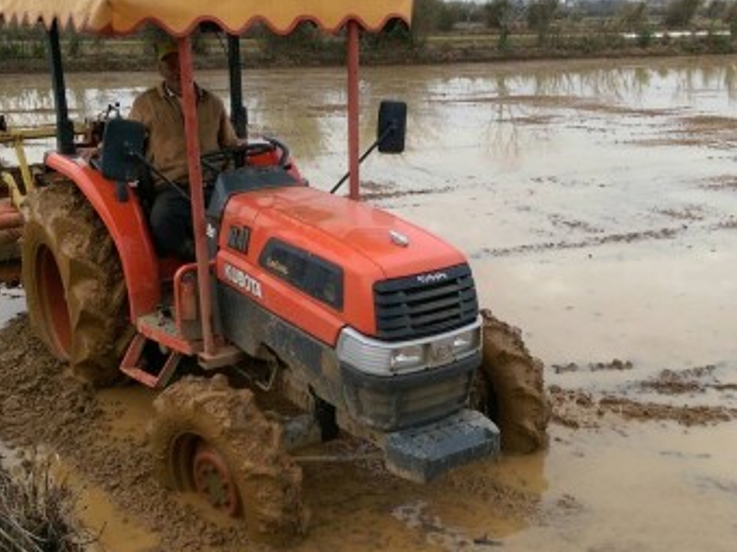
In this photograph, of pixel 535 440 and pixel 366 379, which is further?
pixel 535 440

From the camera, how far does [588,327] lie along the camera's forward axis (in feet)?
19.9

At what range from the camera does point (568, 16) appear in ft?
138

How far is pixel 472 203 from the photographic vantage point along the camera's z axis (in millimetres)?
9329

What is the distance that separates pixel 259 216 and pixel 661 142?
10491 mm

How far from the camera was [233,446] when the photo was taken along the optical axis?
3.43 m

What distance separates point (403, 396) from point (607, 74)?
73.3 ft

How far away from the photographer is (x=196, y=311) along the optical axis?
13.4ft

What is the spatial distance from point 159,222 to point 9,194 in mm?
2567

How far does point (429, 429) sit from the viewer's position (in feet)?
11.7

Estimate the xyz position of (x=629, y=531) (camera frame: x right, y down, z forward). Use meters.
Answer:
(1.05, 1.03, 3.83)

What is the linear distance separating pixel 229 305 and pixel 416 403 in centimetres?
99

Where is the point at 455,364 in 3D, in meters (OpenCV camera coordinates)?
(0.32, 0.33, 3.53)

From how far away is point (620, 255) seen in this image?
7584 mm

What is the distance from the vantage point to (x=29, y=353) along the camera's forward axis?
5443 mm

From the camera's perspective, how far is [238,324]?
13.1ft

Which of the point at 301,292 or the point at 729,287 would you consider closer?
the point at 301,292

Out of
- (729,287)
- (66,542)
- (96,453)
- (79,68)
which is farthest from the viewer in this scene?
(79,68)

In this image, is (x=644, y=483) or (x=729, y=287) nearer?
(x=644, y=483)

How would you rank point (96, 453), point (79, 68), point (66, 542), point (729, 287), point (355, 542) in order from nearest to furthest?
point (66, 542)
point (355, 542)
point (96, 453)
point (729, 287)
point (79, 68)

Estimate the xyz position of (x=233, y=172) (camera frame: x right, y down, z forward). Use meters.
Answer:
(-0.59, -0.45, 4.13)

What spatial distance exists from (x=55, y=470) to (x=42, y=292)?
146 cm

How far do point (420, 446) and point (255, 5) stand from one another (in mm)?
1716
